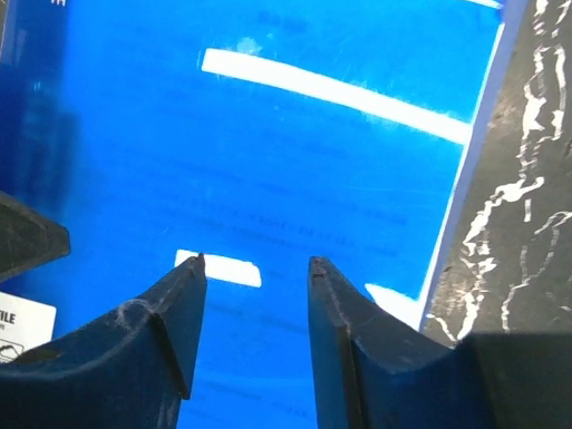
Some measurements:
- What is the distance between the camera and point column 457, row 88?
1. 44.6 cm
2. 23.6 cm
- 2. 23.6 cm
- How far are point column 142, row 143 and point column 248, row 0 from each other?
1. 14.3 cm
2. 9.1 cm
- 2. 9.1 cm
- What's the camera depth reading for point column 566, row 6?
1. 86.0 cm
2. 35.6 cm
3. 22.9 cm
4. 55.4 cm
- 3. 22.9 cm
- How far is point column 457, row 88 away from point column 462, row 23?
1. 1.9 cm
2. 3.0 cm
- 2. 3.0 cm
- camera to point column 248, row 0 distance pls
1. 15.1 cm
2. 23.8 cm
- 2. 23.8 cm
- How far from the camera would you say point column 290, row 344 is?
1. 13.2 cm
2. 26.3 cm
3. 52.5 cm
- 2. 26.3 cm
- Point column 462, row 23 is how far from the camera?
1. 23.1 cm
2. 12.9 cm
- 1. 23.1 cm
